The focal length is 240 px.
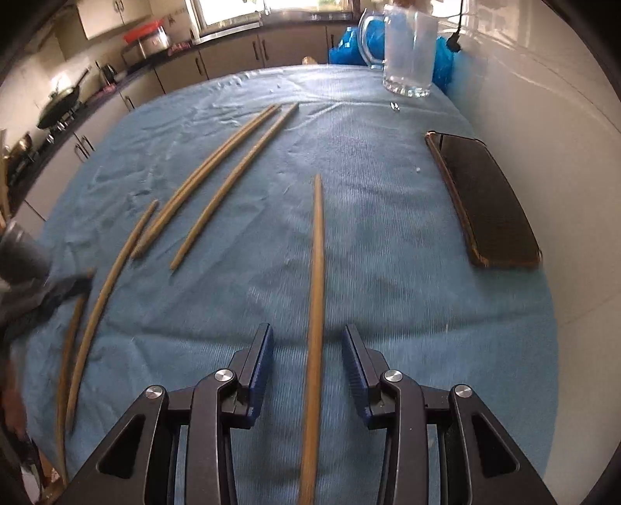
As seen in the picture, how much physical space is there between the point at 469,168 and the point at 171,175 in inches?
11.72

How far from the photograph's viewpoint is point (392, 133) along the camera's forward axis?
21.1cm

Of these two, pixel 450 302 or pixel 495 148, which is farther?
pixel 495 148

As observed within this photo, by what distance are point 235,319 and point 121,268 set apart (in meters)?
0.125

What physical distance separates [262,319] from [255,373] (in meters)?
0.057

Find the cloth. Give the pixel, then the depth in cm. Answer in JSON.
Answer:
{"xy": [388, 233], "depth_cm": 15.5}

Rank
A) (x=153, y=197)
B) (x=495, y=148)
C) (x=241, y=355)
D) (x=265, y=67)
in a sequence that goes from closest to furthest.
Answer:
(x=241, y=355), (x=153, y=197), (x=495, y=148), (x=265, y=67)

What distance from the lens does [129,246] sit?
0.169 metres

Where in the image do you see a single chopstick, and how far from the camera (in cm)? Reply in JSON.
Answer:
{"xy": [317, 272], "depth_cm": 14.3}

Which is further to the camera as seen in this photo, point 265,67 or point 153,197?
point 265,67

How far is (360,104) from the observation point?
24.6cm

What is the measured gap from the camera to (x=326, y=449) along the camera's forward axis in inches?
3.82

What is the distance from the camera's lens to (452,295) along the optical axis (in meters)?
0.130

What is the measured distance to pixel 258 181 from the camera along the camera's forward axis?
18.8 cm

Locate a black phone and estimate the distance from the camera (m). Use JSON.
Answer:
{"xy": [481, 198], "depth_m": 0.154}

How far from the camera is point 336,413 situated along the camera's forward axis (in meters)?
0.107

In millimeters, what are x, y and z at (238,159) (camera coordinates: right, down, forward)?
(-66, -104, 207)

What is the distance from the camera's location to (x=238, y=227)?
167mm

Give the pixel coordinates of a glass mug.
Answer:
[410, 51]

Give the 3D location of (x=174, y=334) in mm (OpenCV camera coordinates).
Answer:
(-85, 43, 133)

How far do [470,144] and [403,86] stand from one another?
163 mm
